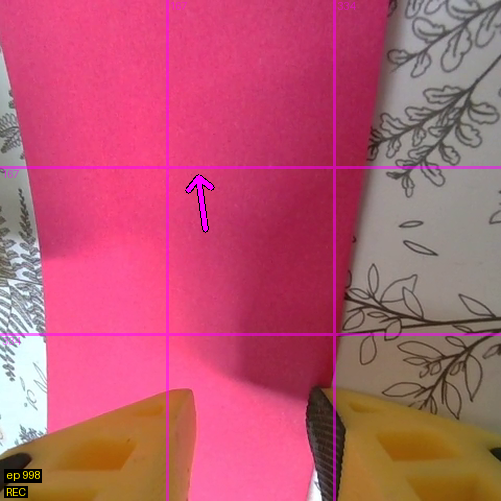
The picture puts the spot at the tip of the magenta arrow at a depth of 3.5 inches.
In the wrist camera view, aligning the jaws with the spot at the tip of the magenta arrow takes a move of 0.5 inches to the left and 1.9 inches up.
